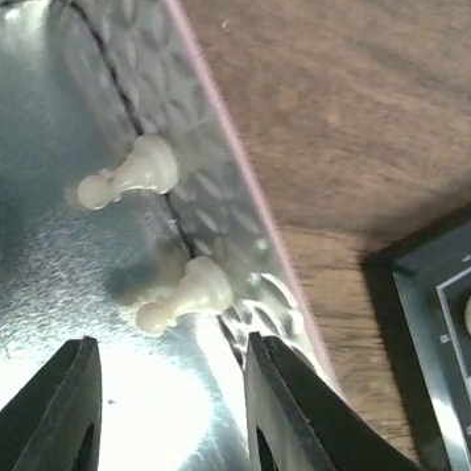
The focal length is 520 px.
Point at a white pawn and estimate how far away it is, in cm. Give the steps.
Location: (202, 293)
Edges: (156, 334), (222, 271)
Size in the image = sqrt((222 - 156)^2 + (334 - 271)^2) = 91 px
Real size: about 2.3 cm
Depth = focal length * real size / size in the image = 520 * 2.3 / 91 = 13.1 cm
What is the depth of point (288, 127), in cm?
16.7
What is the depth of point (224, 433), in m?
0.15
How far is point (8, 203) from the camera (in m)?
0.13
